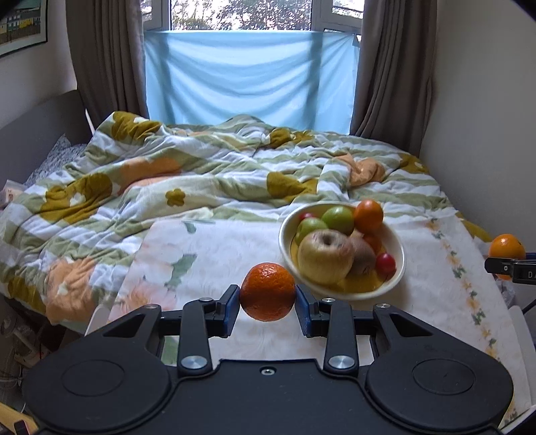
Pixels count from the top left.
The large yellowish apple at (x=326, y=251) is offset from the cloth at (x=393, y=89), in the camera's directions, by 64.6 cm left, 83.9 cm down and 83.3 cm back.
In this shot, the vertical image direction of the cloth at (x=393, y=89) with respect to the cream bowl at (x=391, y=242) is up.
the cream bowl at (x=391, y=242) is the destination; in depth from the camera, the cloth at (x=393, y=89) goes closer
